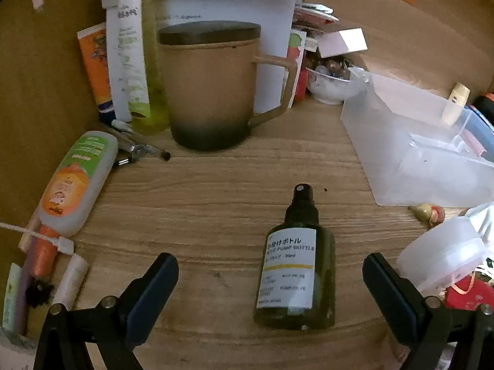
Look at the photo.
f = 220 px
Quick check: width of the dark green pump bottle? approximately 3.7 centimeters
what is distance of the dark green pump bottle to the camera approximately 8.8 centimeters
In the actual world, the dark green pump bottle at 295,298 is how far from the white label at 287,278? approximately 1.0 centimeters
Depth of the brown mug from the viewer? approximately 13.7 centimeters
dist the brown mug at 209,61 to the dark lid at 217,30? approximately 2.5 centimeters
